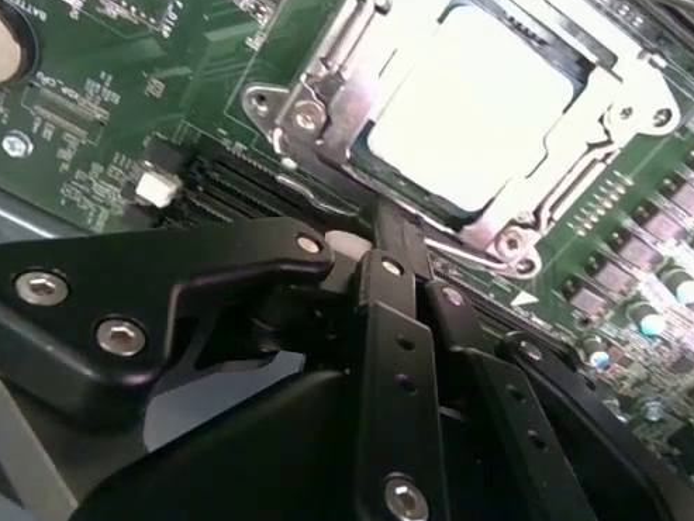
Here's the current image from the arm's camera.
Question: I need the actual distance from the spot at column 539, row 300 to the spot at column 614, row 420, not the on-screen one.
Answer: 79 mm

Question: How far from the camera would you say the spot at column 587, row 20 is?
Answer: 140 mm

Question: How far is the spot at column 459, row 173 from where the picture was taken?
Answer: 154 mm

